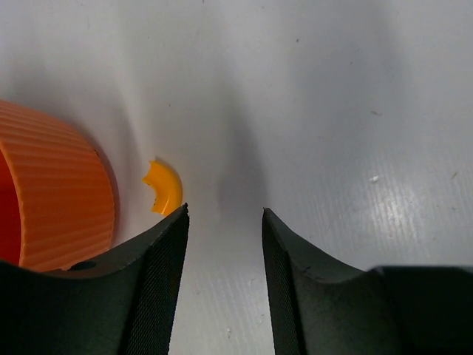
how much to nudge the hand left or right for the orange divided bowl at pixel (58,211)
No need to be exact. Answer: left by 9 cm
If I'm looking through this camera, how far away is the orange divided bowl? No need to be exact. Answer: 15 cm
